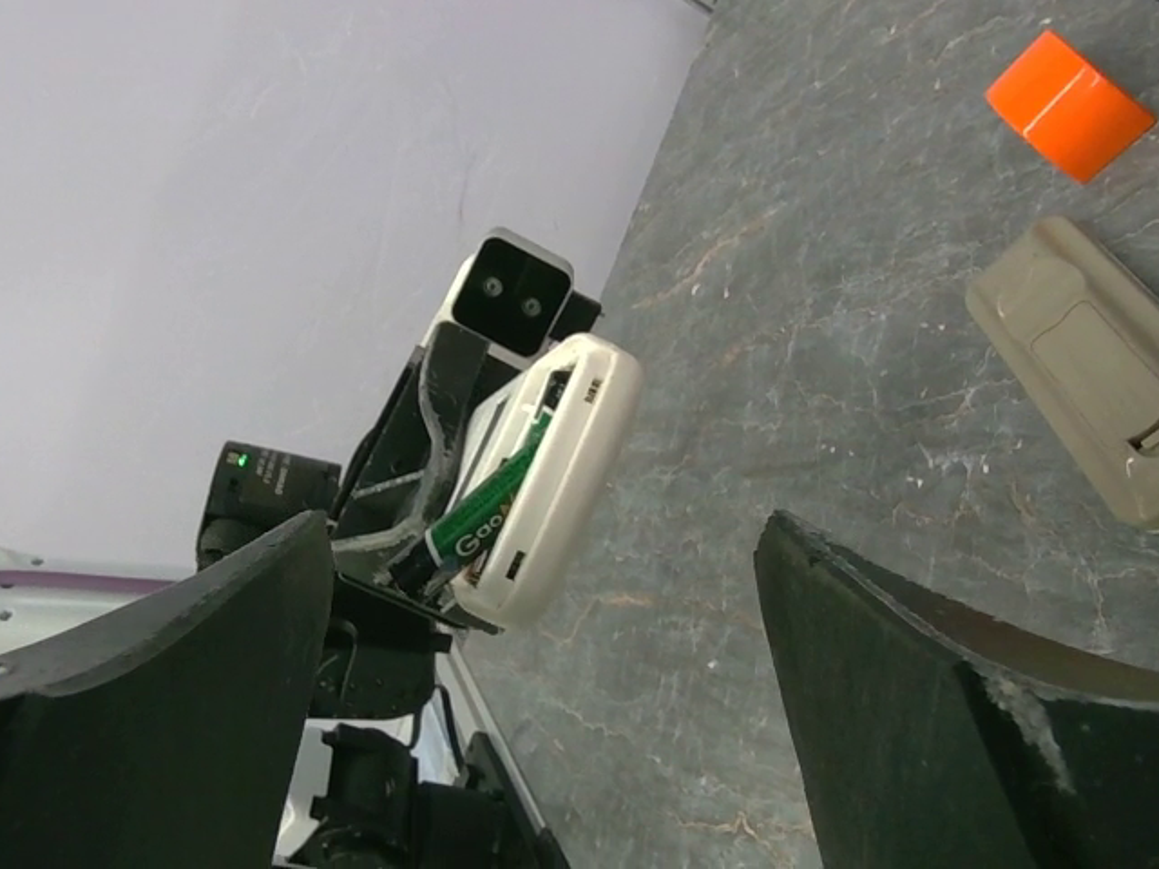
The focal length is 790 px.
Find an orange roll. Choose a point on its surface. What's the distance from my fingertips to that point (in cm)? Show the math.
Where the fingertips would meet: pixel (543, 525), depth ≈ 15.0 cm
Orange roll: pixel (1069, 104), depth ≈ 29.8 cm
Ahead = object depth − fingertip depth = 29.8 − 15.0 = 14.8 cm
Right of the fingertips ≈ 20.0 cm
Down from the fingertips ≈ -14.5 cm
Total distance = √(ahead² + right² + down²) = √(14.8² + 20.0² + (-14.5)²) = 28.8 cm
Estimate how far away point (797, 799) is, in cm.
33.9
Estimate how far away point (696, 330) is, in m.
0.563
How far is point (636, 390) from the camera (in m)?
0.137
